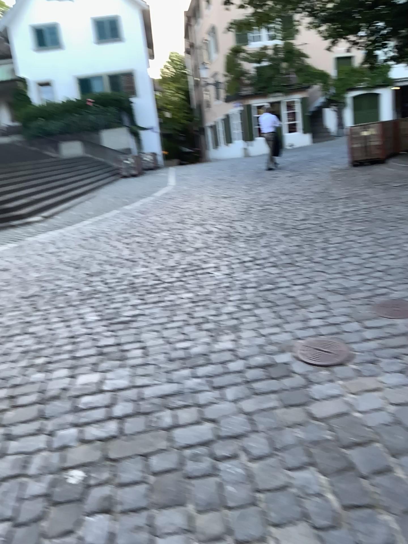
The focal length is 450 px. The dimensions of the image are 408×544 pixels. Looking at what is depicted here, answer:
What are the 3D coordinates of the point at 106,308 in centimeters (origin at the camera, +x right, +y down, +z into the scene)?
(-80, 35, 374)

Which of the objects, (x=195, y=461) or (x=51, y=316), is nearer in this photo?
(x=195, y=461)

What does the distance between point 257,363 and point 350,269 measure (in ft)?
5.57

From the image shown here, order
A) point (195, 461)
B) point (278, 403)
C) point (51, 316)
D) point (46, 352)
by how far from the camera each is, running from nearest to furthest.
point (195, 461), point (278, 403), point (46, 352), point (51, 316)

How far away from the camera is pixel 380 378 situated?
2262 mm

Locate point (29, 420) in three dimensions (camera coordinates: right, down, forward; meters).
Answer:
(-0.86, 0.77, 2.25)

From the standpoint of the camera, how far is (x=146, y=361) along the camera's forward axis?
2.73 metres

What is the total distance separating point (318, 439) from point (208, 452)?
18.1 inches

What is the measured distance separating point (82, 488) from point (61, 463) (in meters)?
0.20

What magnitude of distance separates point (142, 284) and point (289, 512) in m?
2.89

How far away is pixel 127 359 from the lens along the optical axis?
2.79 m

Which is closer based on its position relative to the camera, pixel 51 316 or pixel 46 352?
pixel 46 352

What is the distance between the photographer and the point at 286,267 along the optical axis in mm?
4141

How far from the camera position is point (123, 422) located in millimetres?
2141

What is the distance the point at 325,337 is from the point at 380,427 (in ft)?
2.79

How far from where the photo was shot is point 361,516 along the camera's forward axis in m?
1.50

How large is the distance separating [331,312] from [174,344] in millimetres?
1088

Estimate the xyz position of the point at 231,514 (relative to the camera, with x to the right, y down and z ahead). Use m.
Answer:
(0.10, 0.86, 1.57)

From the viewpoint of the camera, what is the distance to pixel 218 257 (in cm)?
478

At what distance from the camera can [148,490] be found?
1714mm

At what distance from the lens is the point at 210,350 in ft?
9.10

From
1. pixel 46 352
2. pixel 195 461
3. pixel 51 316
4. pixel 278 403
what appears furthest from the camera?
pixel 51 316
